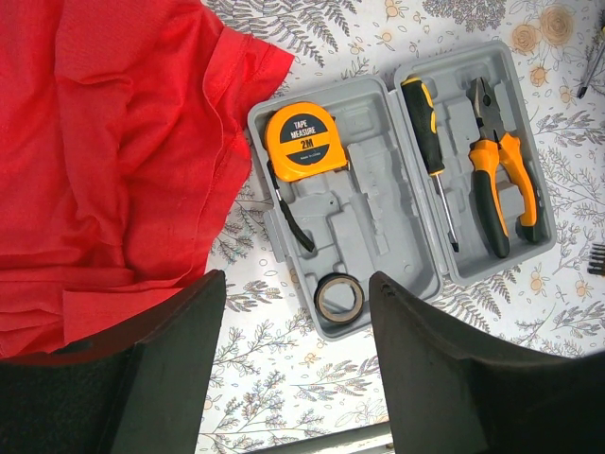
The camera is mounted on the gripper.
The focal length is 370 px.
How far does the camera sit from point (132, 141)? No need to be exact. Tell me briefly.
About 262 mm.
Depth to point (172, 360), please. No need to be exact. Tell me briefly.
Maybe 90 mm.
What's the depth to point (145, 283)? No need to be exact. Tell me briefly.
About 266 mm from the camera.
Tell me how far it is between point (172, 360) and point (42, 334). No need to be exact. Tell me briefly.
229 mm or so.
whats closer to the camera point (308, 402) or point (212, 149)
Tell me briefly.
The nearer one is point (212, 149).
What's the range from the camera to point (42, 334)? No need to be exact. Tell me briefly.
I'd estimate 255 mm.
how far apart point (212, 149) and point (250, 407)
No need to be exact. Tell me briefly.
Roughly 217 mm.
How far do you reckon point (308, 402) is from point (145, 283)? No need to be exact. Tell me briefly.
About 176 mm, straight-line.
